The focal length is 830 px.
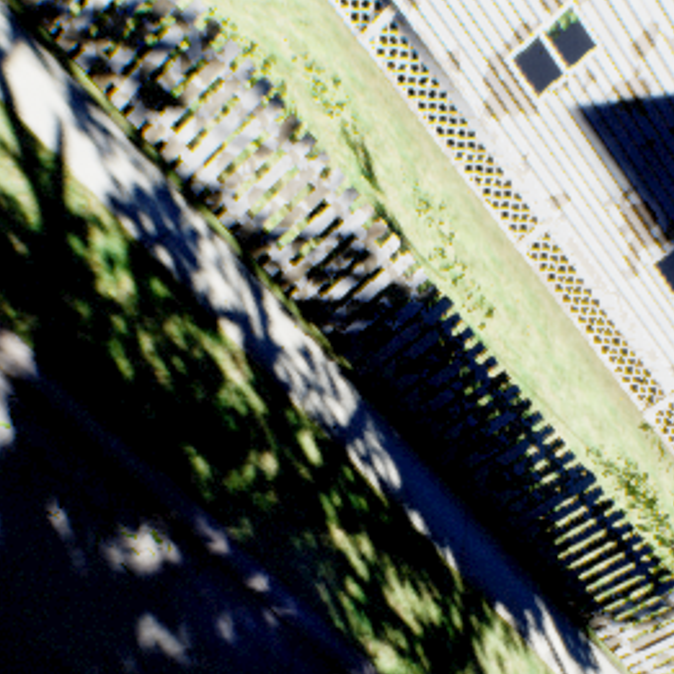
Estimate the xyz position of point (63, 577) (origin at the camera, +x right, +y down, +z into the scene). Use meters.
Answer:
(-1.51, 1.37, 4.67)

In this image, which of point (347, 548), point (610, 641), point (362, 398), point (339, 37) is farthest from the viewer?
point (339, 37)

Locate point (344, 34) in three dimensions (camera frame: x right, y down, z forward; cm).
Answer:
(30, -544, 1727)

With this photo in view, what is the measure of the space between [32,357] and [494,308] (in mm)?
9838

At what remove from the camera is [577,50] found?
85.3ft

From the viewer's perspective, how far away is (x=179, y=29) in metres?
8.04

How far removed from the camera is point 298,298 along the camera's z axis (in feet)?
28.5

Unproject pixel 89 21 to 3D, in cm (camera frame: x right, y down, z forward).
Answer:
(-205, -256, 820)

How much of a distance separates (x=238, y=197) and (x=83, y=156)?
7.26ft

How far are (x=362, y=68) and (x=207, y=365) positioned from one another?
1139 cm

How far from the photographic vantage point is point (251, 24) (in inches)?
519

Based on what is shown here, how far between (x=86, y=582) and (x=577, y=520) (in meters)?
5.89

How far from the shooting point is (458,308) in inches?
510

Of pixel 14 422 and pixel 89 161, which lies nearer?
pixel 14 422

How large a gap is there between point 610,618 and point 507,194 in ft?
45.0

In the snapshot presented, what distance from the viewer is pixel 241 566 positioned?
5593 mm

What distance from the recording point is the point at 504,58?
673 inches

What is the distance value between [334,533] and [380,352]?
256 centimetres

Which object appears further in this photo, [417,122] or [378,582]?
[417,122]

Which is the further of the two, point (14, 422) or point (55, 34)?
point (55, 34)

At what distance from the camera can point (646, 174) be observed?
56.3 ft

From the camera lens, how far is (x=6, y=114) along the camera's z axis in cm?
696

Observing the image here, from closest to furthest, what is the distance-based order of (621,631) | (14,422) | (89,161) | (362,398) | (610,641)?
(14,422), (89,161), (362,398), (610,641), (621,631)
